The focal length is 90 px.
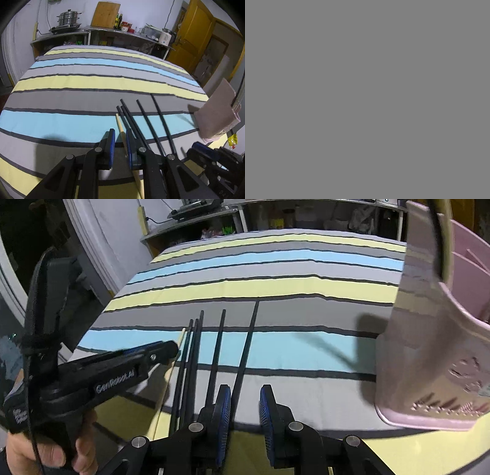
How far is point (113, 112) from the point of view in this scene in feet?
0.503

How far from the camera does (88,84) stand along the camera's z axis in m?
0.179

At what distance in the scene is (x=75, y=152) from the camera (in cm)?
10.1

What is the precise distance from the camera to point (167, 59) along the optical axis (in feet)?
3.925

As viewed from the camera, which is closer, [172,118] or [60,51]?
[172,118]

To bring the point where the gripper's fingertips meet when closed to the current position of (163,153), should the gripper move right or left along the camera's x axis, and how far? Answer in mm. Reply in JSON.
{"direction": "right", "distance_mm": 66}

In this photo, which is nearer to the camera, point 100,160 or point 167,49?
point 100,160

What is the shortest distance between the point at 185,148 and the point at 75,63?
33.6 cm

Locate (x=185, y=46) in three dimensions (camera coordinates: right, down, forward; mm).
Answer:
(1031, -963, 1001)

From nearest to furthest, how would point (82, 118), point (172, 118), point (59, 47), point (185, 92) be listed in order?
point (82, 118), point (172, 118), point (185, 92), point (59, 47)

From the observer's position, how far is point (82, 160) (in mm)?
67

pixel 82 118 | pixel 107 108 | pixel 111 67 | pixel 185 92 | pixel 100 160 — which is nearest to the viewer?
pixel 100 160

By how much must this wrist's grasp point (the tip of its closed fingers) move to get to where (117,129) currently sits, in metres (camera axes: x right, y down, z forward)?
(-0.005, -0.001, 0.005)

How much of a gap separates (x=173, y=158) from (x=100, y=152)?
0.064 meters

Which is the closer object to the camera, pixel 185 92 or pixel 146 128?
pixel 146 128

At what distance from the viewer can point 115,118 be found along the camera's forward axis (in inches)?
5.76

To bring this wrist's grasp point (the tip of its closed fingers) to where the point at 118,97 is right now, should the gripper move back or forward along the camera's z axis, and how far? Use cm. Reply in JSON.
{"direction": "forward", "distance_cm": 4.5}

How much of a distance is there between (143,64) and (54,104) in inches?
11.84

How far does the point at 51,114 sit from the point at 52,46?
1.232m

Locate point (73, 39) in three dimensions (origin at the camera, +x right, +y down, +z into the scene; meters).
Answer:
(-0.537, -0.758, 0.745)

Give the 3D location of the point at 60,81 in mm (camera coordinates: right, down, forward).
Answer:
(-130, -54, 167)

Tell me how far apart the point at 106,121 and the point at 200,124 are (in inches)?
9.24

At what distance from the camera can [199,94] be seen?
0.309 metres

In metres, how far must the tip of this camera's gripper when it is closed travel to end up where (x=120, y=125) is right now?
0.013

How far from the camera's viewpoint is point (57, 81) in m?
0.165

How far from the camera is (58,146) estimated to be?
9.7 centimetres

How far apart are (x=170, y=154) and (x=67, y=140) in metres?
0.123
